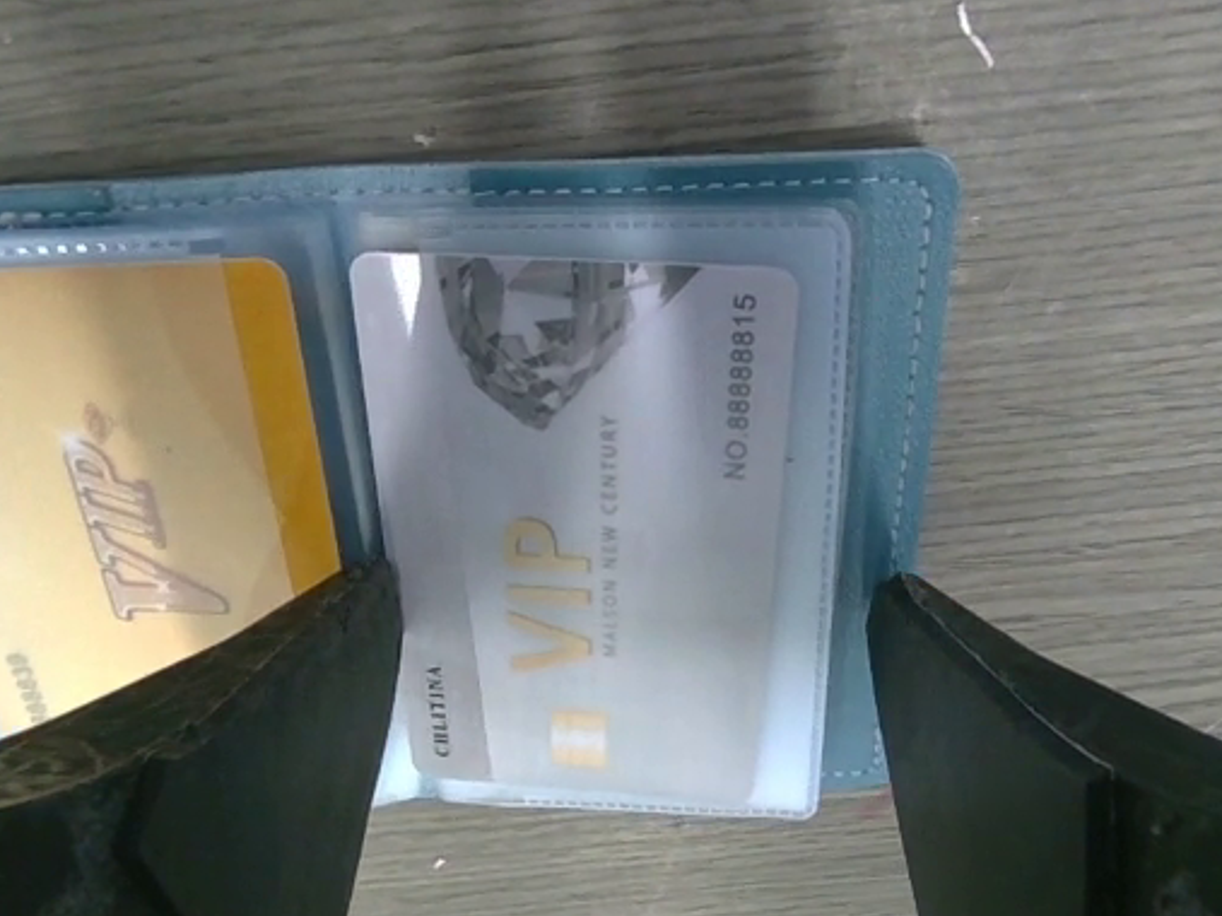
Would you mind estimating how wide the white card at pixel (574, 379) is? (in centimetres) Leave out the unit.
5.3
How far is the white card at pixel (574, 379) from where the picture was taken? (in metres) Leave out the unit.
0.129
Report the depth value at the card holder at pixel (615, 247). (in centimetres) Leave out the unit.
12.1
